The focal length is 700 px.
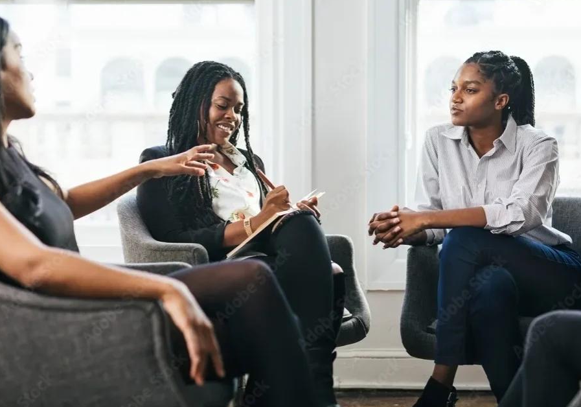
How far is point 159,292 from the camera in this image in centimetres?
118

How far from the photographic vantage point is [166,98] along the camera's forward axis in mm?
3238

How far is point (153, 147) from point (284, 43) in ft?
3.03

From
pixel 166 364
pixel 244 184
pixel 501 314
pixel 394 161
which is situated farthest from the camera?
pixel 394 161

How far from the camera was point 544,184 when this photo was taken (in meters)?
2.34

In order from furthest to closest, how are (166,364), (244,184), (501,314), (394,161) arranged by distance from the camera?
1. (394,161)
2. (244,184)
3. (501,314)
4. (166,364)

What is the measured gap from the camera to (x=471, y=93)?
2506 millimetres

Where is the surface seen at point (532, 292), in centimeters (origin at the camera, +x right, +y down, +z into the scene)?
(74, 27, 215)

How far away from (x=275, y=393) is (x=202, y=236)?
3.34 feet

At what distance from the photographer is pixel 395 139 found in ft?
10.1

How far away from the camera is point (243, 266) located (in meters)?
1.39

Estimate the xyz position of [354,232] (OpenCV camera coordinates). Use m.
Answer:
(0.28, 0.13, 3.10)

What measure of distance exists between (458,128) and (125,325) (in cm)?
174

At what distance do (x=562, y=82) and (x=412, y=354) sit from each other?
1.62 meters

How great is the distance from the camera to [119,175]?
6.23ft

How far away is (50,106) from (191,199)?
1270mm

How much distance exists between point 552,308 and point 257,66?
1.68m

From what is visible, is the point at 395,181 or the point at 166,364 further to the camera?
the point at 395,181

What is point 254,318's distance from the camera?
4.25ft

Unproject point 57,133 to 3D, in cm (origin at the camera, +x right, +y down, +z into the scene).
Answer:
(-108, -33, 323)

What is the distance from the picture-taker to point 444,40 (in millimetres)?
3173

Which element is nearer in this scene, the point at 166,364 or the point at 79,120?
the point at 166,364

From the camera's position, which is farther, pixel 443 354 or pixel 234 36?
pixel 234 36
